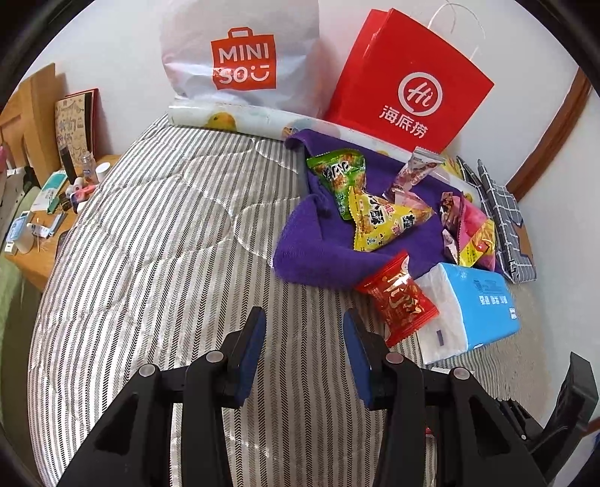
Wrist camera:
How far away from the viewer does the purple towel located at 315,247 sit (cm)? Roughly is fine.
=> 18cm
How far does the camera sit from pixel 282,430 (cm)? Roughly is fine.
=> 12cm
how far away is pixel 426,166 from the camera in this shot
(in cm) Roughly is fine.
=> 21cm
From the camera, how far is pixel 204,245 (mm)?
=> 186mm
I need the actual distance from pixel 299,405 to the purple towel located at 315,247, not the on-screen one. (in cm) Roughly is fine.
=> 12cm
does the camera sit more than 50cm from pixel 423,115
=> Nope
